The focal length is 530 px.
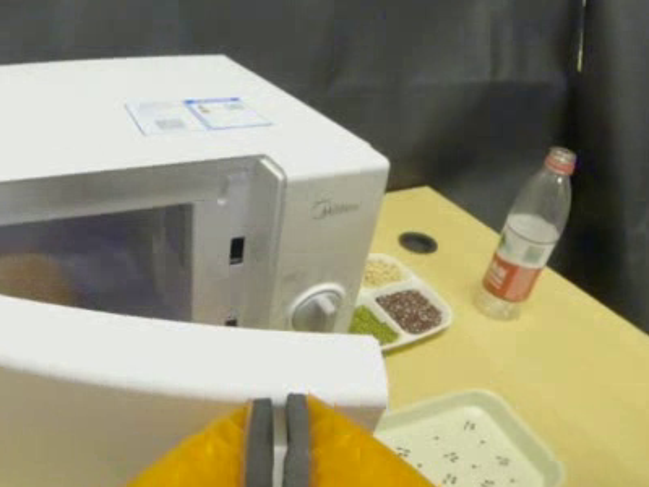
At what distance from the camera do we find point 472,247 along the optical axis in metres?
0.786

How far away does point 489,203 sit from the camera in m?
1.034

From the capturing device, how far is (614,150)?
35.21 inches

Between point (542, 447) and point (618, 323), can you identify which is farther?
point (618, 323)

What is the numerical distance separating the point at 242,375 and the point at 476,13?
2.933 feet

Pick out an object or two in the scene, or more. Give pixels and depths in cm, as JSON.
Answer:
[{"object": "microwave", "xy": [88, 146], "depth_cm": 27.3}, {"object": "desk", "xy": [640, 422], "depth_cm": 47.4}]

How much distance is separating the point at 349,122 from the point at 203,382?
70.9cm

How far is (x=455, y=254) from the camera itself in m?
0.763

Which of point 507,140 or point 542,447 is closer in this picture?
point 542,447

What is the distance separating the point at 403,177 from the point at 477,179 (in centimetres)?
18.3

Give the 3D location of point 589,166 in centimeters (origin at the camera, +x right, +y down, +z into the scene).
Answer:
(55.3, -16.1, 96.6)

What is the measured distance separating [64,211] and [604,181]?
99.0 centimetres

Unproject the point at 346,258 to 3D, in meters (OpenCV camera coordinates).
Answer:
(0.015, 0.013, 0.363)

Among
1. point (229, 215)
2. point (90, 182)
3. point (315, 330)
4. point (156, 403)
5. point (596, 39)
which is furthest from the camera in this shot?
point (596, 39)

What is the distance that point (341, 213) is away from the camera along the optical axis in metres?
0.332

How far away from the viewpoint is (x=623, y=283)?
960mm

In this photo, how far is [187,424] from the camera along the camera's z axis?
148 millimetres

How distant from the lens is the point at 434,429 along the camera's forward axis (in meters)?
0.469
